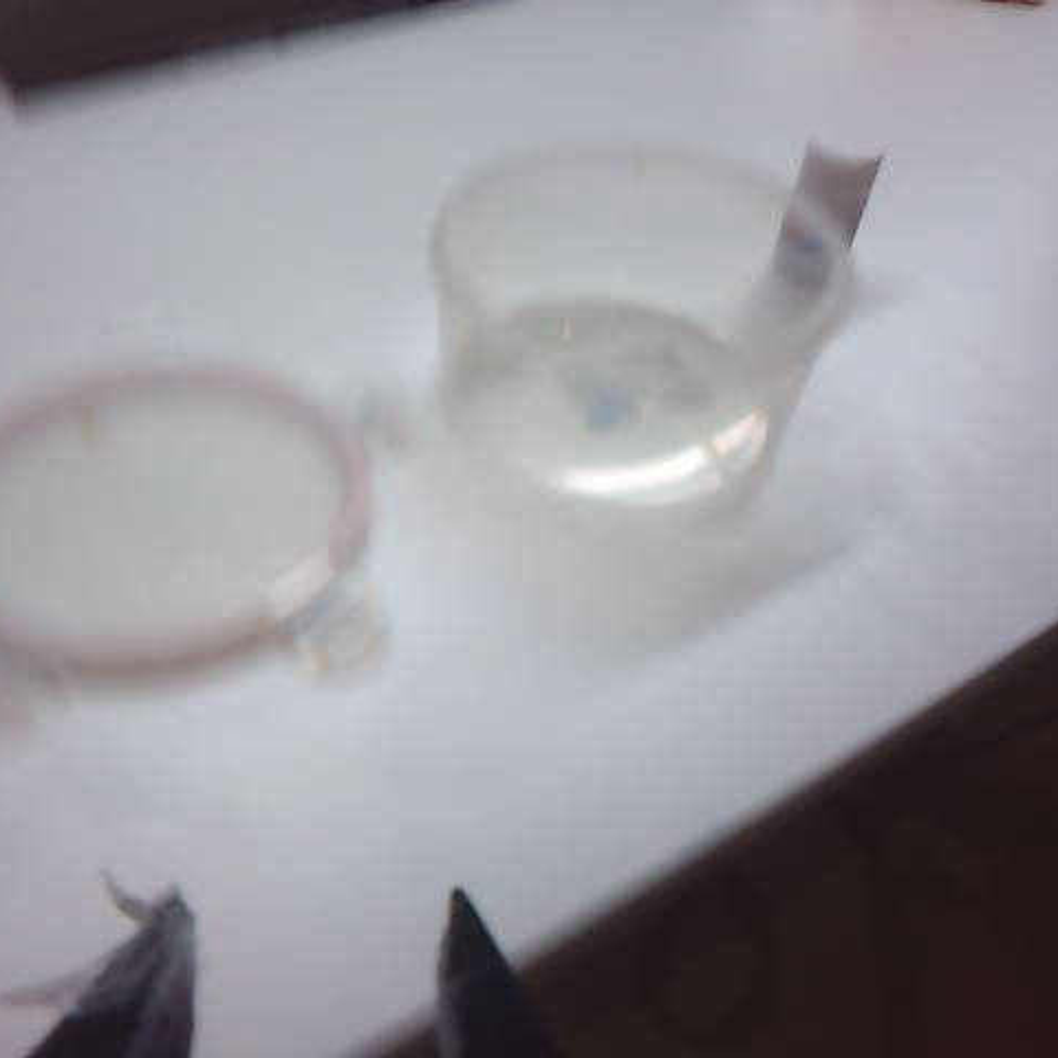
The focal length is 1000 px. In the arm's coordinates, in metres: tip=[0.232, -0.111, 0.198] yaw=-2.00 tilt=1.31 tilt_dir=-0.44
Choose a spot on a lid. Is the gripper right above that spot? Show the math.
Lid: pixel (142, 523)
Where the gripper would land: below the image
Error right in the image ≈ -0.091 m
Error up in the image ≈ 0.228 m
Image right, in the arm's axes = (cos(yaw), sin(yaw)) = (cos(-2.00), sin(-2.00)) = (-0.416, -0.909)
Image up, in the arm's axes = (-sin(yaw), cos(yaw)) = (0.909, -0.416)
Move = error right × image right + error up × image up = -0.091 × (-0.416, -0.909) + 0.228 × (0.909, -0.416) = (0.245, -0.012) m
New position = tip + move = (0.232, -0.111) + (0.245, -0.012) = (0.477, -0.123) m
Length of the move = √(0.245² + (-0.012)²) = 0.245 m
Lined up (within 0.02 m)? 0.245 ≥ 0.02, so no
